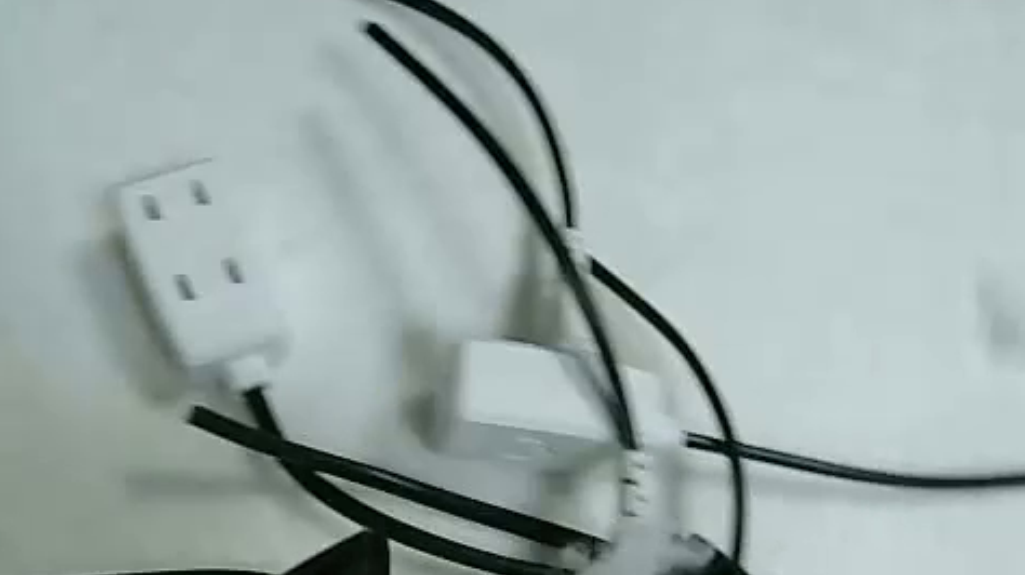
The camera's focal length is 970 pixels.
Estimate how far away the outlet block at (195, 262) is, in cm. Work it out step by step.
True size ≈ 5.2 cm
Opposite edges: (159, 177), (248, 388)
Apparent size = √((248 − 159)² + (388 − 177)²) = 229 px
Distance from the camera = focal length × true size / apparent size = 970 × 5.2 / 229 = 22.0 cm
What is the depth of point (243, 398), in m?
0.233
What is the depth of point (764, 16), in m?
0.277
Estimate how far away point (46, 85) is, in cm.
25.1
